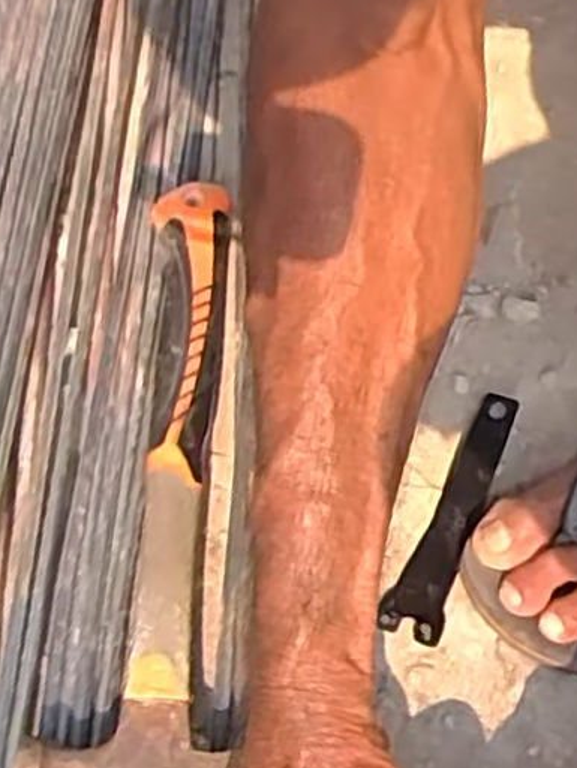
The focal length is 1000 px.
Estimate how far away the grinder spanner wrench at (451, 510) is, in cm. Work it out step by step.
Edges: (502, 395), (416, 641)
Actual size parallel to the image plane ≈ 13.1 cm
Size in pixels = √((502 − 416)² + (641 − 395)²) = 261 px
Distance from the camera = focal length × actual size / size in pixels = 1000 × 13.1 / 261 = 50.2 cm
